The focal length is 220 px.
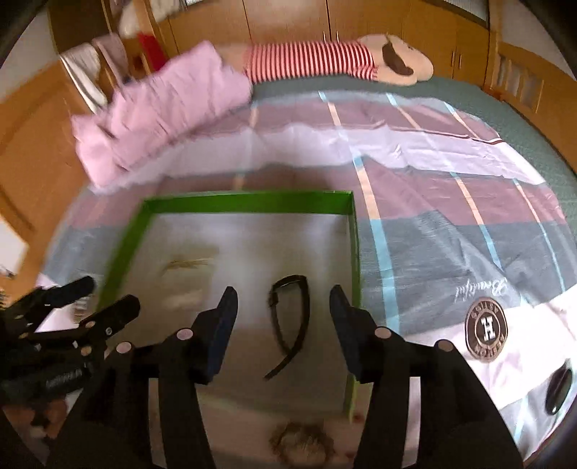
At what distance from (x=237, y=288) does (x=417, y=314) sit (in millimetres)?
207

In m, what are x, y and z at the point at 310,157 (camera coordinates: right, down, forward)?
(0.046, -0.139, 0.378)

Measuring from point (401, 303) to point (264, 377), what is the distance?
0.162 m

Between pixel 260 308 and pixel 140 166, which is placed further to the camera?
pixel 140 166

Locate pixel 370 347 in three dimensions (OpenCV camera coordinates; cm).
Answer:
(3.1, 4.1, 6.9)

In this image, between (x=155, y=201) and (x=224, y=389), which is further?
(x=155, y=201)

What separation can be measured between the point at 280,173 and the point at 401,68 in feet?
2.433

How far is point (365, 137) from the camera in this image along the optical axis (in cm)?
40.3

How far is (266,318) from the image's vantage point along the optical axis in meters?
0.225

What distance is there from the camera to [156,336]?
20.7cm

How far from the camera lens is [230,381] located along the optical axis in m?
0.186

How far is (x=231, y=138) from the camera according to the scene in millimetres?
467

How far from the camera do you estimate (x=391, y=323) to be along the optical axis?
0.658 ft

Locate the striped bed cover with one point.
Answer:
(450,201)

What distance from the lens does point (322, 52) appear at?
2.184ft

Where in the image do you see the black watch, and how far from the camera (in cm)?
(290, 318), 22.1 cm

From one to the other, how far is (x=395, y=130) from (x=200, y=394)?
0.573 metres

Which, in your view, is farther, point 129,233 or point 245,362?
point 129,233

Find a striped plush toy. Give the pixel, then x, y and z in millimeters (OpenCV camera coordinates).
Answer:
(335,60), at (201, -702, 672)

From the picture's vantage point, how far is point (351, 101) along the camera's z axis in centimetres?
51.2
